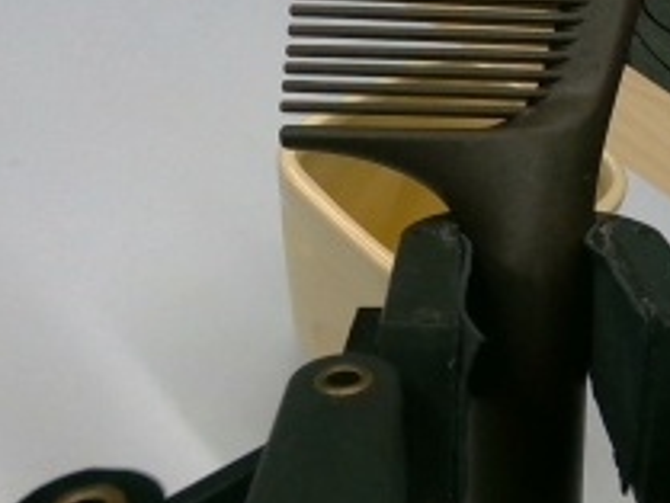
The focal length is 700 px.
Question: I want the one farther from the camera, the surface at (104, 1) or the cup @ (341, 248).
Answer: the surface at (104, 1)

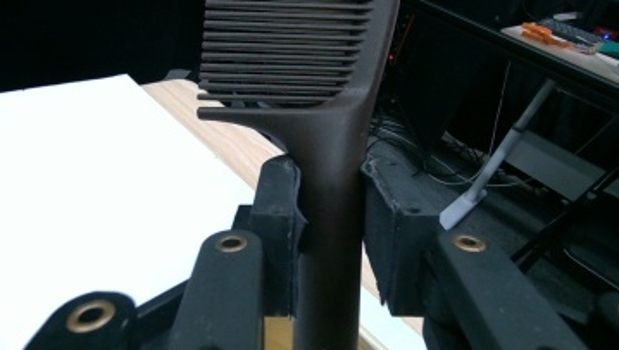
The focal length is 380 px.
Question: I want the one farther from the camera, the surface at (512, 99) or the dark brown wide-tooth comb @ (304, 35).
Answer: the surface at (512, 99)

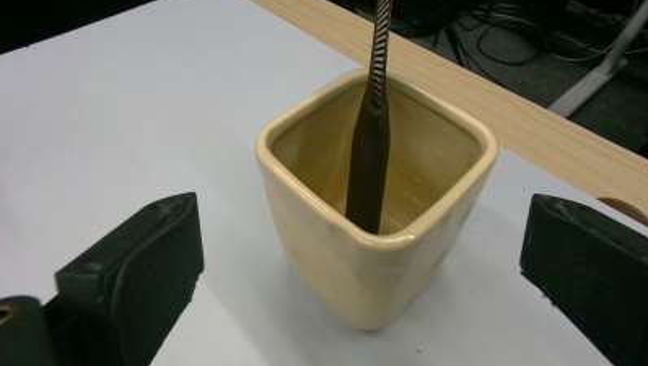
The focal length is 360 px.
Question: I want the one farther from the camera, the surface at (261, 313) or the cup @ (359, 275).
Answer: the surface at (261, 313)

